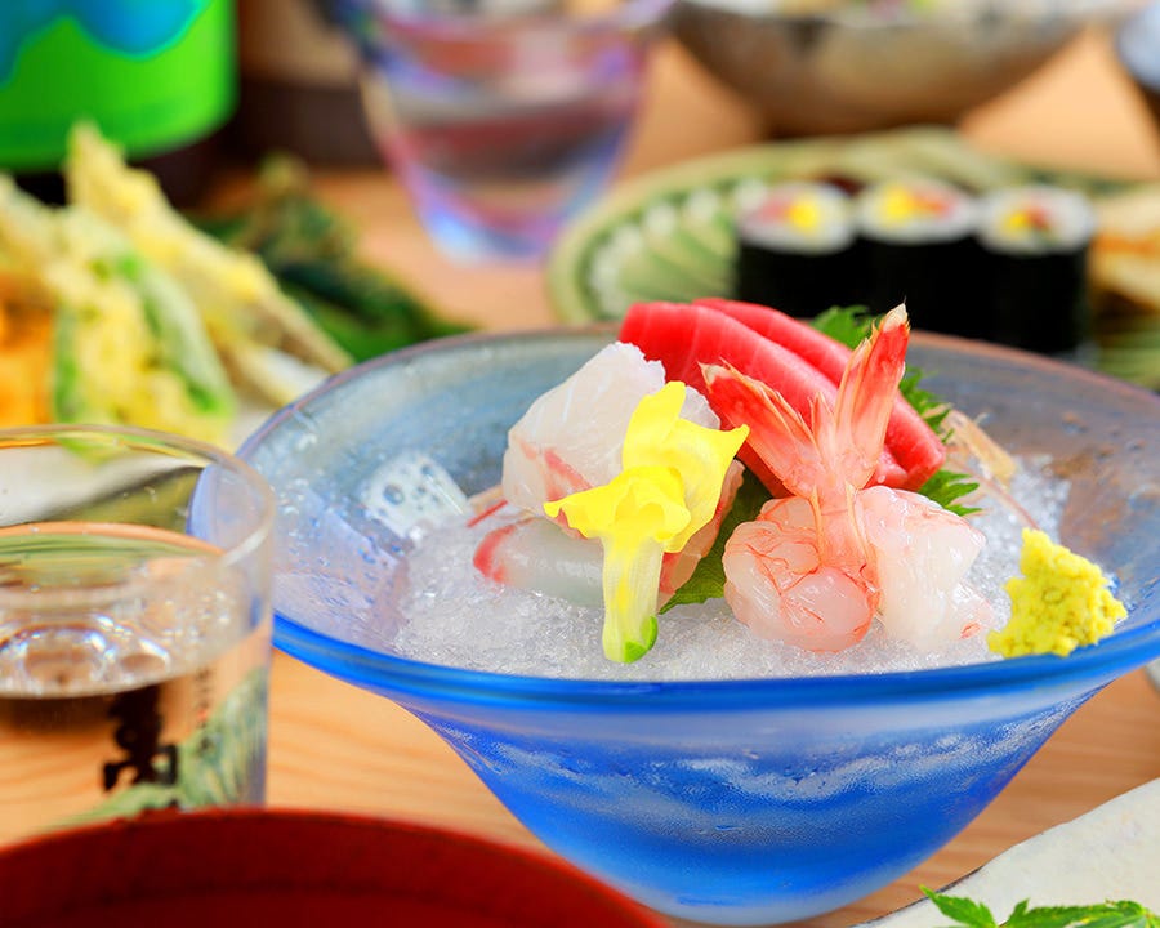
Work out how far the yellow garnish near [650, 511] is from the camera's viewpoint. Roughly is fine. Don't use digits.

Thirty-nine centimetres.

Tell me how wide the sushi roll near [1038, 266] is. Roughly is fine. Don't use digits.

Three centimetres.

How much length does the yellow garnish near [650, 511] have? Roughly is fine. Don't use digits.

Four centimetres.

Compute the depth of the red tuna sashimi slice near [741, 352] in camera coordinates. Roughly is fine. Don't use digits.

Forty-two centimetres.

